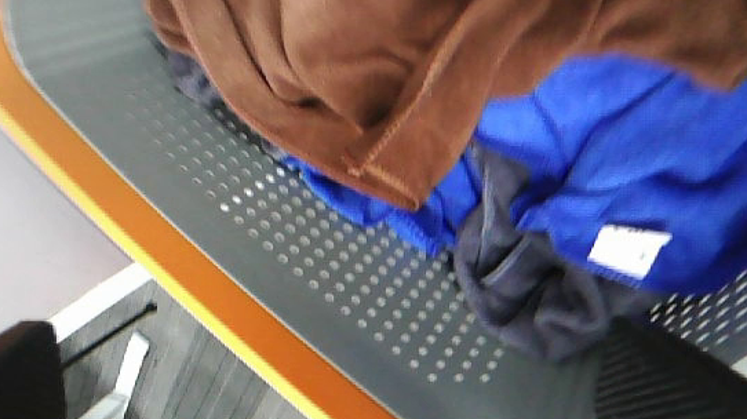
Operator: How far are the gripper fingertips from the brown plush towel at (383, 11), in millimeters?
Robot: About 224 millimeters.
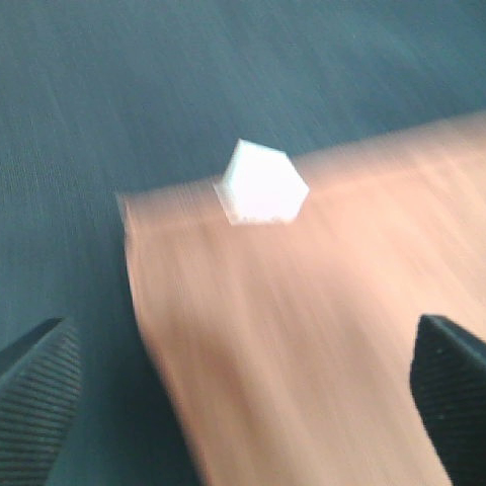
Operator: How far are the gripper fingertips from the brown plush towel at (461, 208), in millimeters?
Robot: About 211 millimeters.
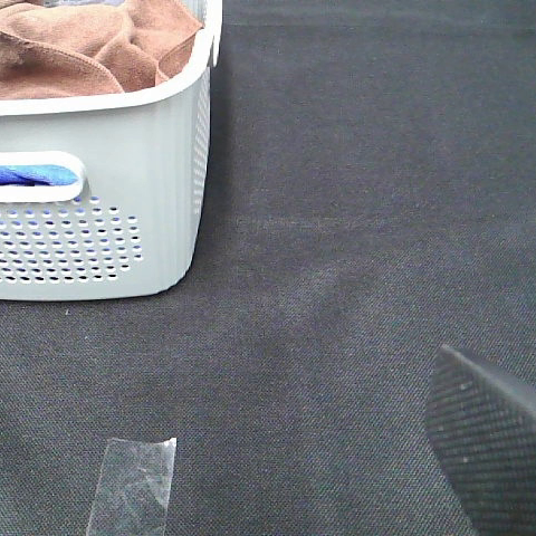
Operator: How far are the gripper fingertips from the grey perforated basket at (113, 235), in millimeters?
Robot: About 251 millimeters.
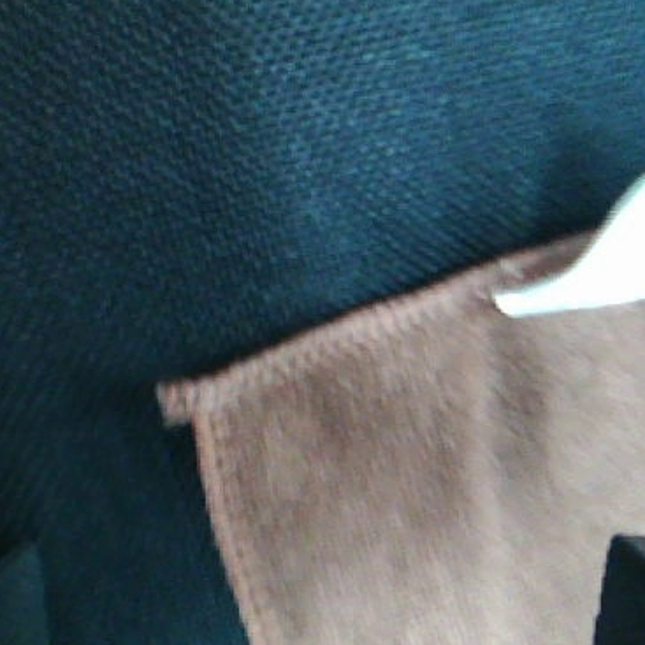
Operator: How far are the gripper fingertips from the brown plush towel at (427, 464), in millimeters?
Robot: About 27 millimeters.
